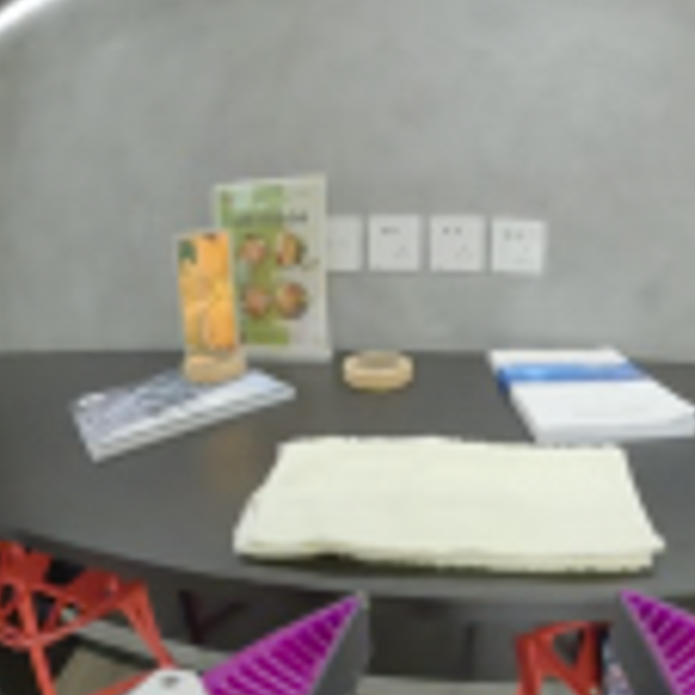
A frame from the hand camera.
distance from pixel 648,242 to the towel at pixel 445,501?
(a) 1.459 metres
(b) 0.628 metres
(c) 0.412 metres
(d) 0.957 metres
b

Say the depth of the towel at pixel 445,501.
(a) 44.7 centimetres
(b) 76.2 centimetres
a

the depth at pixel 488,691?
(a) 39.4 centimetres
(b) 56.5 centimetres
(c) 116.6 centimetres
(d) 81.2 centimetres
c

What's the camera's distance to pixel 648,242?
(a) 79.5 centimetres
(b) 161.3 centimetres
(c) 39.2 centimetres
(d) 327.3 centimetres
a

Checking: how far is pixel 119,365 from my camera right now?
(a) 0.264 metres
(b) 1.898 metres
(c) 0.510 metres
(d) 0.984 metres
d

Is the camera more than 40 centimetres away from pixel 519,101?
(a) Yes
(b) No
a

